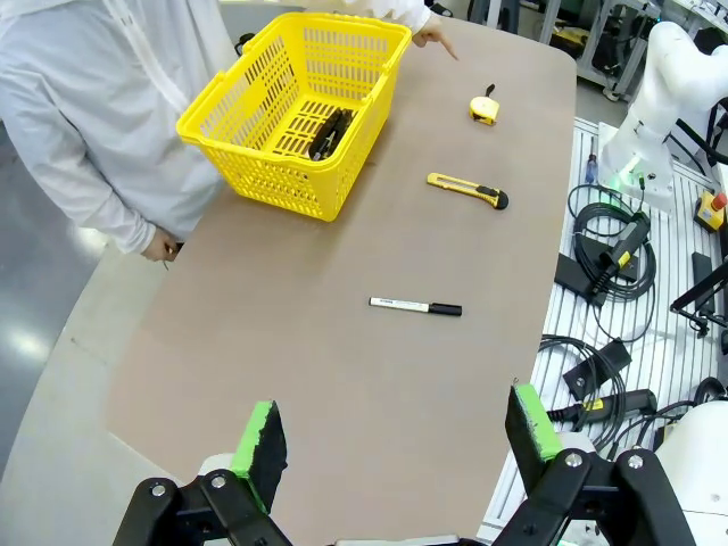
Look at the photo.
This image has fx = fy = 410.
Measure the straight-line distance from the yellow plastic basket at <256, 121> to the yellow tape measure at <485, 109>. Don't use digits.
Forty-four centimetres
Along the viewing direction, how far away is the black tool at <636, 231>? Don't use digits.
Seventy-four centimetres
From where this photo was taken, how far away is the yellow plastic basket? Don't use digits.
Sixty-eight centimetres
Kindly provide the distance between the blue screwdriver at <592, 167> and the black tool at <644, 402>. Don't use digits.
Fifty-six centimetres
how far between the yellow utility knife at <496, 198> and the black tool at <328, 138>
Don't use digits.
Thirty-one centimetres
